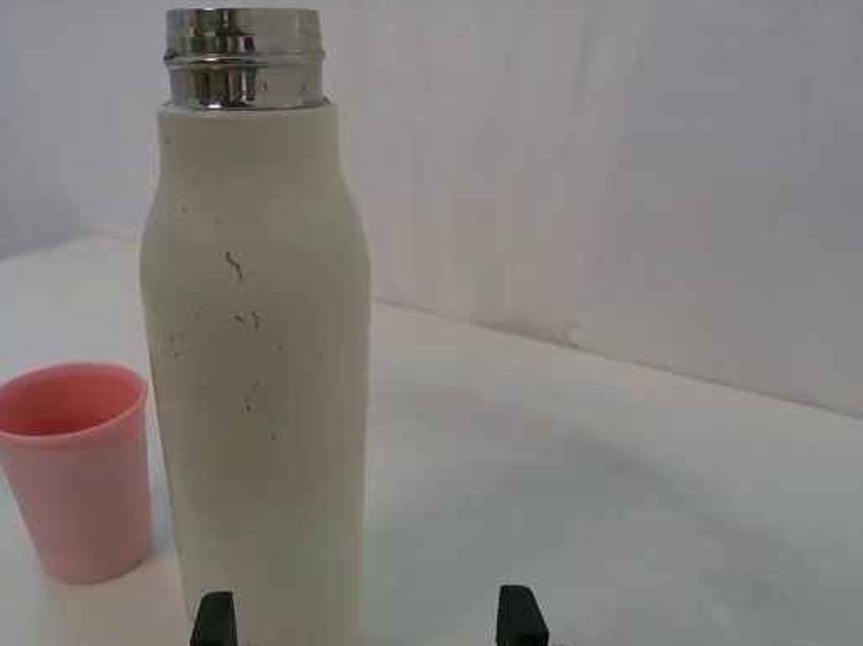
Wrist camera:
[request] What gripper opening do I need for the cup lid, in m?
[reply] 0.056 metres
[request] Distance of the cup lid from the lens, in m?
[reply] 0.262 metres
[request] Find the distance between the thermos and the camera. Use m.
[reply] 0.181 metres
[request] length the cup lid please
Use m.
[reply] 0.100 metres
